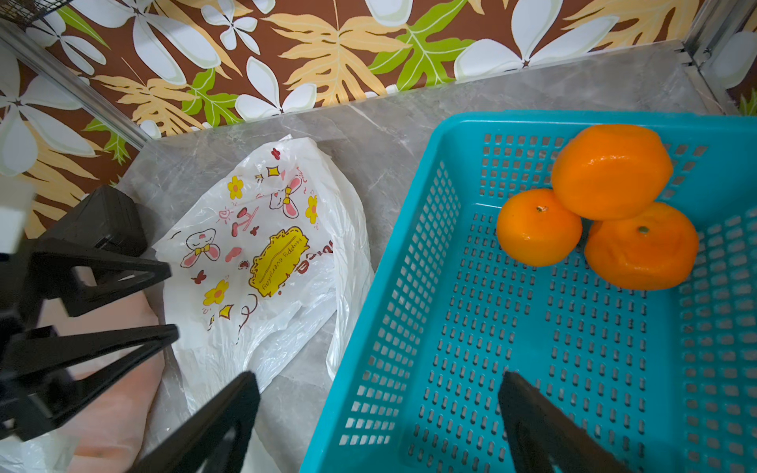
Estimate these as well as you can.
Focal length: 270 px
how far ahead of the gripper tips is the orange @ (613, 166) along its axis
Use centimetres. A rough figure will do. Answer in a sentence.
The along-axis distance from the fingertips to the orange @ (613, 166) works out to 14 centimetres.
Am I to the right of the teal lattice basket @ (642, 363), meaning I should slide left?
No.
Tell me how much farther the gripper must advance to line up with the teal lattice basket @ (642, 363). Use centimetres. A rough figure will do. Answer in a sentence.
To be level with the teal lattice basket @ (642, 363), the gripper must still advance 10 centimetres.
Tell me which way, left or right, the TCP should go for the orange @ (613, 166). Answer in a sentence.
To bring the tool in line with the orange @ (613, 166), nudge it right.
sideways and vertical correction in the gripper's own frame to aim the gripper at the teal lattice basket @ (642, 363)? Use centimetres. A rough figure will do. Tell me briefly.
You'd move 23 centimetres to the right and 11 centimetres down.
